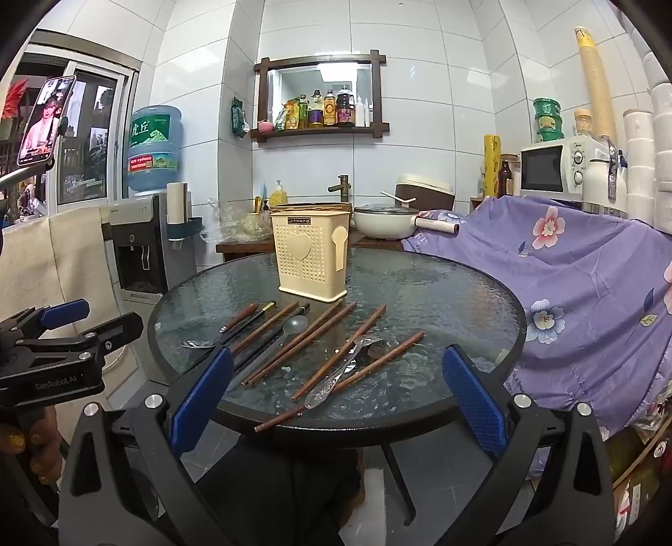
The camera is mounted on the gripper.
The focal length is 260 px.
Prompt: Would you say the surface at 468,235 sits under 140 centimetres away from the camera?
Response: yes

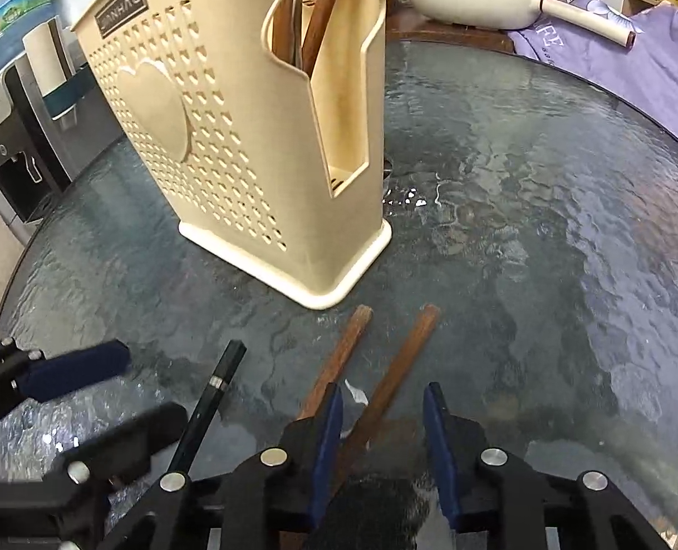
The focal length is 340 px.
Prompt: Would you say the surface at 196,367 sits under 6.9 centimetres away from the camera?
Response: no

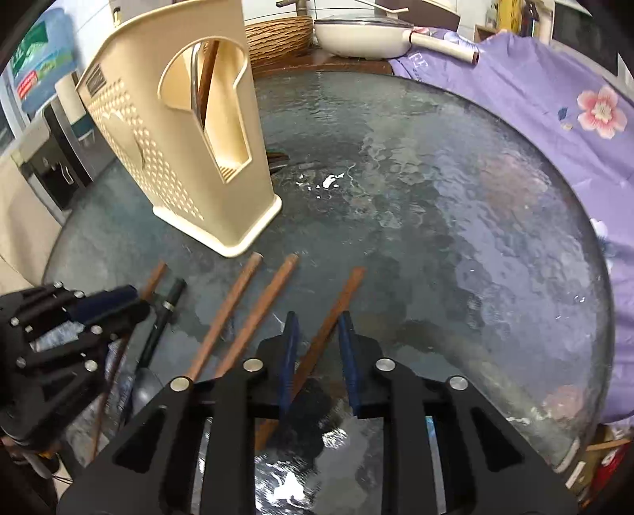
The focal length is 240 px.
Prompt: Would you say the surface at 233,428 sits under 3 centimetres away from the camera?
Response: no

